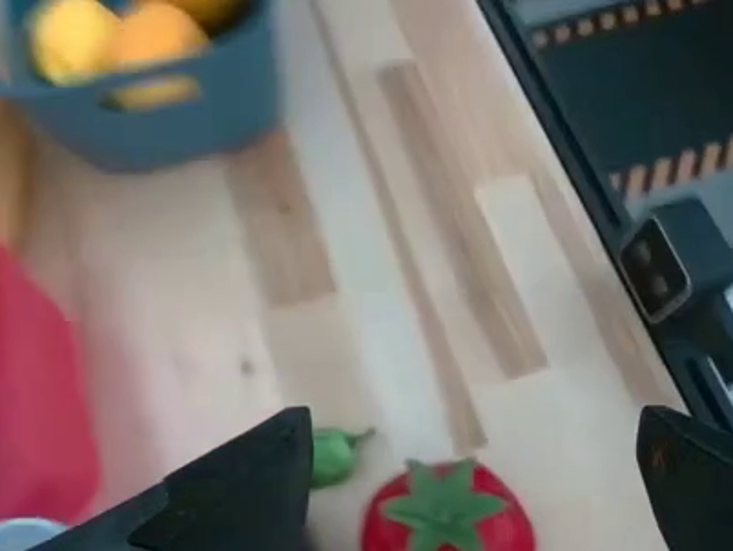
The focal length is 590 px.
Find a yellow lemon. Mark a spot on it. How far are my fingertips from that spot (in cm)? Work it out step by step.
Where the fingertips would meet: pixel (476, 438), depth ~ 11.0 cm
Yellow lemon: pixel (61, 57), depth ~ 31.0 cm
Forward = object depth - fingertip depth = 31.0 - 11.0 = 20.0 cm
Right of the fingertips ~ -20.2 cm
Down from the fingertips ~ -16.6 cm
Distance = sqrt(forward**2 + right**2 + down**2) = sqrt(20.0**2 + (-20.2)**2 + (-16.6)**2) = 32.9 cm
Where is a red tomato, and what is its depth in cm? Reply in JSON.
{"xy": [445, 540], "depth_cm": 20.7}
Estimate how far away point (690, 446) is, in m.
0.09
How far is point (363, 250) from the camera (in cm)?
31.6
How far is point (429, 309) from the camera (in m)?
0.30
